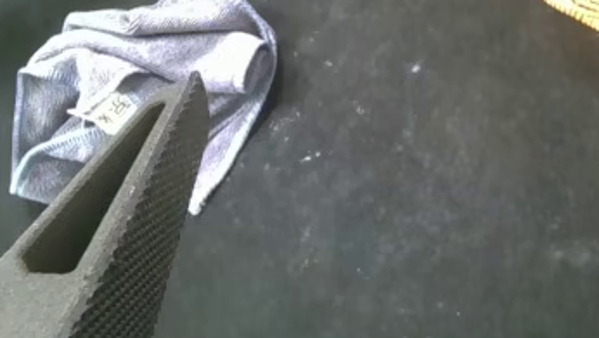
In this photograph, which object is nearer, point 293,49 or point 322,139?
point 322,139

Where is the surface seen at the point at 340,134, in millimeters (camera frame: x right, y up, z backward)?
(22, 19, -301)

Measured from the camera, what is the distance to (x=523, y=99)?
0.27 metres

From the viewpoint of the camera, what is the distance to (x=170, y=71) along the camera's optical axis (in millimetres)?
310

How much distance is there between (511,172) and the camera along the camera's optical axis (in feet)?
0.85

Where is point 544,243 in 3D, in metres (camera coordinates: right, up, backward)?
(0.109, -0.034, -0.242)

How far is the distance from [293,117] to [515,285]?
147 mm

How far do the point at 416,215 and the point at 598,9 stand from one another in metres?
0.13

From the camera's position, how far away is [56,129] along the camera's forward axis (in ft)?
1.12

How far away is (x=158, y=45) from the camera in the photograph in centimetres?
31.3

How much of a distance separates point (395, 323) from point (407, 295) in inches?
0.53

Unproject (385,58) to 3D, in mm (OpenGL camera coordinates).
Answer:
(48, 62, -308)

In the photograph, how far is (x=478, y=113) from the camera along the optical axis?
0.28m

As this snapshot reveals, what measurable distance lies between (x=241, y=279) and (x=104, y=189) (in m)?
0.20

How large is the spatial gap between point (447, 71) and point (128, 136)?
217mm

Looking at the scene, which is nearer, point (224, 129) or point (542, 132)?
point (542, 132)

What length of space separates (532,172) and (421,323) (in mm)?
86

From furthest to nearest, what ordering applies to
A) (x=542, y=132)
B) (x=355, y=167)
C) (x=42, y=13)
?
1. (x=42, y=13)
2. (x=355, y=167)
3. (x=542, y=132)

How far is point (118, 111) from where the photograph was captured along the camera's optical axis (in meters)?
0.31

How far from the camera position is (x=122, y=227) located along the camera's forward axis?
0.09m

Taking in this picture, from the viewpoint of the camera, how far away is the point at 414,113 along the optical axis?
289 millimetres

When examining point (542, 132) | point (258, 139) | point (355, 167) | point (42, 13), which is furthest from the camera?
point (42, 13)

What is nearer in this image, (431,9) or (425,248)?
(425,248)
